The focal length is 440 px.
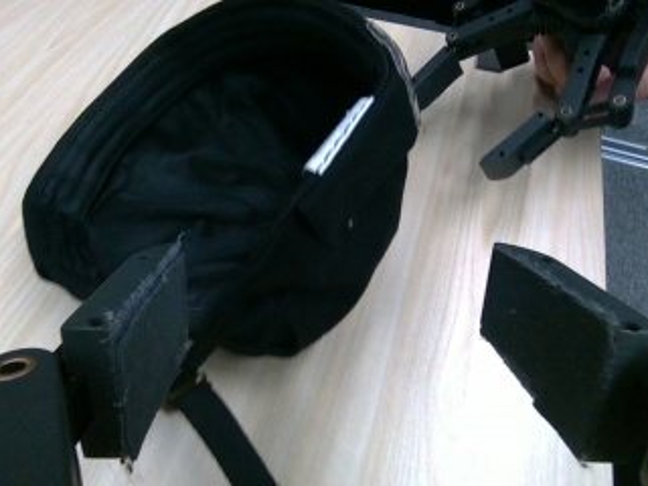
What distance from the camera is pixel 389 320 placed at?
0.777 ft

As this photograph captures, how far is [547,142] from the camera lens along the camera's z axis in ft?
0.787

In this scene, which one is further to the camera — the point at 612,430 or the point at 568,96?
the point at 568,96

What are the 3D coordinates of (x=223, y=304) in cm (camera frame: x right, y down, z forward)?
(-3.7, 2.3, 16.0)

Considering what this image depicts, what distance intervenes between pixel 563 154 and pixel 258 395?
25.8cm

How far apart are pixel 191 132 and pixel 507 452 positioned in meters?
0.247

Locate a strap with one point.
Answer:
[215, 434]

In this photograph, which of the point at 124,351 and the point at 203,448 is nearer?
the point at 124,351

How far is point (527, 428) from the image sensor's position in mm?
212

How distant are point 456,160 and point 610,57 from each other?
0.321ft

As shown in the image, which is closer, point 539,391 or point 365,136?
point 539,391

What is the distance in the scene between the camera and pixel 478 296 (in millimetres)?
248

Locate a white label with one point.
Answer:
[339, 132]

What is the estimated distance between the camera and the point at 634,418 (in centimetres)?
7.2

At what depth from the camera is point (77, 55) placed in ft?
1.138

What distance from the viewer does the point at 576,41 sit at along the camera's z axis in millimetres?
244

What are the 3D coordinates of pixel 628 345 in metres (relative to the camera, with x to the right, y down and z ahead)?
(0.046, 0.015, 0.068)

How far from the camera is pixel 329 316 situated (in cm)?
19.3

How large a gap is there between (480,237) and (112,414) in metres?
0.241
